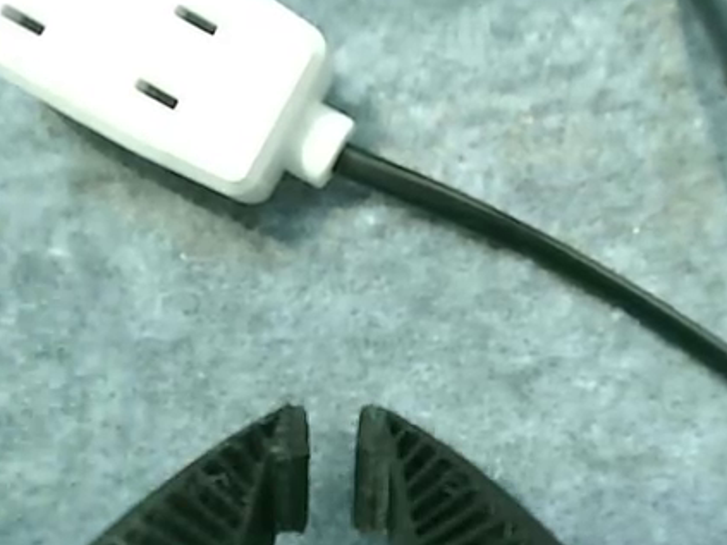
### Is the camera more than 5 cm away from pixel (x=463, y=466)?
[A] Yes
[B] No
A

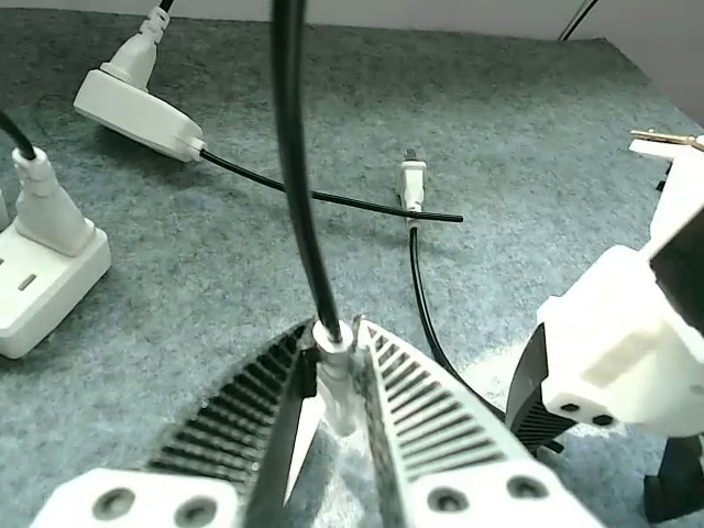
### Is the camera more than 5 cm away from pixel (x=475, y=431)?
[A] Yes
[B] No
A

